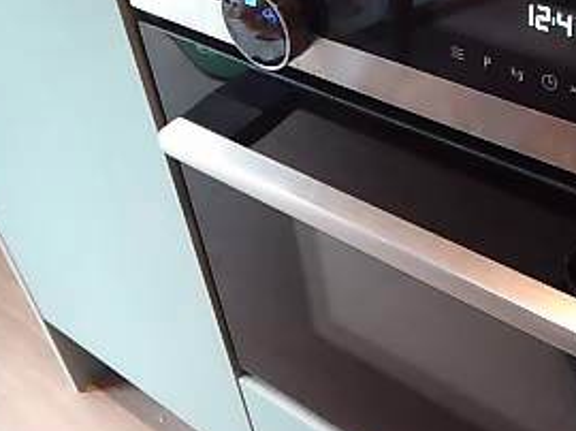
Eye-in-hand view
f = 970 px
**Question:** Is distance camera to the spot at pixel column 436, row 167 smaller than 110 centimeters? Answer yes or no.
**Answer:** yes

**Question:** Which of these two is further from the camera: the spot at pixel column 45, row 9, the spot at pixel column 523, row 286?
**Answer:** the spot at pixel column 45, row 9

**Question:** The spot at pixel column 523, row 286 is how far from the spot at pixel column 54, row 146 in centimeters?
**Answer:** 51.3 centimeters

